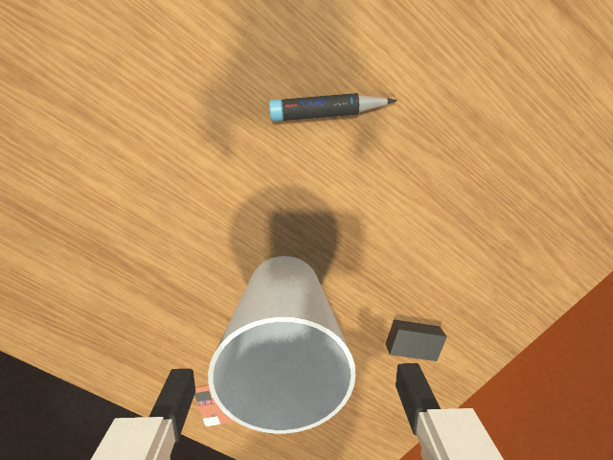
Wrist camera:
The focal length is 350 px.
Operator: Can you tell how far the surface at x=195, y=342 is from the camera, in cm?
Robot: 34.0 centimetres.
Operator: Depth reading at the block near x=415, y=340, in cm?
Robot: 33.2 centimetres.
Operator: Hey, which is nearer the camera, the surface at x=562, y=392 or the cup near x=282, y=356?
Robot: The cup near x=282, y=356.
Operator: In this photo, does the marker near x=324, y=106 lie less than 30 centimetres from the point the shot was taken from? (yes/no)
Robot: Yes.
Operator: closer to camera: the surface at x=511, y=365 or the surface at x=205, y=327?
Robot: The surface at x=205, y=327.
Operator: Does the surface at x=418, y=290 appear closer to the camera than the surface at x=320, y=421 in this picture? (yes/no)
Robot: No.
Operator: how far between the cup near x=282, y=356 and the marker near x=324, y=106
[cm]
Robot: 19.9 centimetres.
